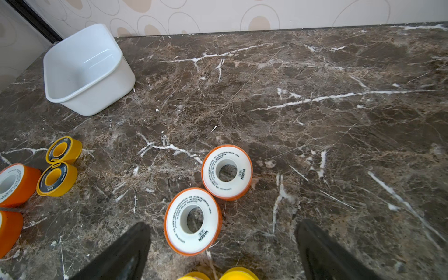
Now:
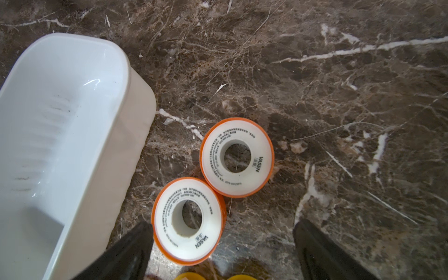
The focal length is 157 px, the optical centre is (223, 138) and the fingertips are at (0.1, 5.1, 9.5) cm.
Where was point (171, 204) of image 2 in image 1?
[180, 209]
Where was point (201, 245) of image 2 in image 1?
[202, 238]
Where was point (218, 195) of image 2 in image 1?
[215, 199]
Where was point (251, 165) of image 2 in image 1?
[237, 175]
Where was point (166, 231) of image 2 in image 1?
[175, 231]
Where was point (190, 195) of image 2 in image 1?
[194, 201]
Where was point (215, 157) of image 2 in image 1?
[212, 172]
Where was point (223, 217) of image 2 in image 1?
[219, 216]
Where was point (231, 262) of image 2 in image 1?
[227, 257]
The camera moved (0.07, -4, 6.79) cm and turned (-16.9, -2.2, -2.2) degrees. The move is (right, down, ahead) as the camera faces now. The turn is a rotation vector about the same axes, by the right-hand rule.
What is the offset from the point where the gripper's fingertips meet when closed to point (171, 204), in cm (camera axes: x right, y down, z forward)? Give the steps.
Same point in image 1: (180, 209)
Lens distortion: small
Corrected for the turn = (180, 209) rotated by (16.9, 2.2, 2.2) degrees = (188, 157)
Parallax in y = 157 - 204 = -47 px
Pixels from centre = 157 - 138 = 19 px
Depth = (focal length * move down - pixels from centre * move ahead) / parallax = (157 * (-4) - 19 * 6.79) / (-47) = (-628 - 129.01) / (-47) = -757.01 / (-47) = 16.1 cm
Right of the camera ≈ -5.3 cm
Down from the camera ≈ 6.2 cm
From the fingertips = (right, down, depth) - fingertips = (-5.3, 6.2, 16.1) - (0.1, 5.1, 9.5) = (-5.4, 1.1, 6.6) cm
Between the fingers? no
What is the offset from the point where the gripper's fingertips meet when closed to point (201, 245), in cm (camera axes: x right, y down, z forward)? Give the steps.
Same point in image 1: (202, 238)
Lens distortion: small
Corrected for the turn = (202, 238) rotated by (16.9, 2.2, 2.2) degrees = (208, 181)
Parallax in y = 181 - 245 = -64 px
Pixels from centre = 181 - 138 = 43 px
Depth = (focal length * move down - pixels from centre * move ahead) / parallax = (157 * (-4) - 43 * 6.79) / (-64) = (-628 - 291.97) / (-64) = -919.97 / (-64) = 14.4 cm
Right of the camera ≈ -2.0 cm
Down from the camera ≈ 9.1 cm
From the fingertips = (right, down, depth) - fingertips = (-2.0, 9.1, 14.4) - (0.1, 5.1, 9.5) = (-2.1, 4.0, 4.9) cm
Between the fingers? no
